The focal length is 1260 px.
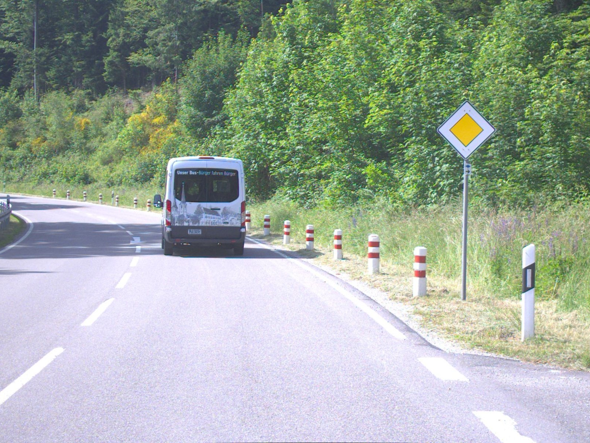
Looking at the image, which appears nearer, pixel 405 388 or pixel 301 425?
pixel 301 425

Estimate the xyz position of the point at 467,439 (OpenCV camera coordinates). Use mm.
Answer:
(1091, 1363, 7973)

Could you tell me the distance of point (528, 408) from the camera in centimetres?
908

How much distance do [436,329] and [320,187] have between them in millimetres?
36832

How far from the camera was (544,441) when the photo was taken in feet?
26.1

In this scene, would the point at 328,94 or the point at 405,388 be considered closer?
the point at 405,388

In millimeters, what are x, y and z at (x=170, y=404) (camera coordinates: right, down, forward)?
(-923, 1341, 9364)

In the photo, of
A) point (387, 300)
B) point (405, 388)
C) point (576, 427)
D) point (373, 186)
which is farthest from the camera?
point (373, 186)

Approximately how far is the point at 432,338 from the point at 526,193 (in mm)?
15440

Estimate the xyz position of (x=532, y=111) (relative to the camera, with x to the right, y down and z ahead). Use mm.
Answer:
(6104, -2804, 32393)

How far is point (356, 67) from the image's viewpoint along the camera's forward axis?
1760 inches

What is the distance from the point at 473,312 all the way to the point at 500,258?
529cm

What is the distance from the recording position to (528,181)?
103ft

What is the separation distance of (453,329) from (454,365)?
111 inches

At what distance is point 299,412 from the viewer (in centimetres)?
892

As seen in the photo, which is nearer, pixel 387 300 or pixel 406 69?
pixel 387 300

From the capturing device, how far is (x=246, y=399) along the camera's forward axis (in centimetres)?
946

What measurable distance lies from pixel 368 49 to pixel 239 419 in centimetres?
3574

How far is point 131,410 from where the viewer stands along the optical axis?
9.07 meters

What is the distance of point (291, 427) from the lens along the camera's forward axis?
27.5 ft

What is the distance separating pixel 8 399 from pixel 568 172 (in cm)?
2036

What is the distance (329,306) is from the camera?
1729cm

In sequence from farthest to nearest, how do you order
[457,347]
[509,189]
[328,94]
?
1. [328,94]
2. [509,189]
3. [457,347]
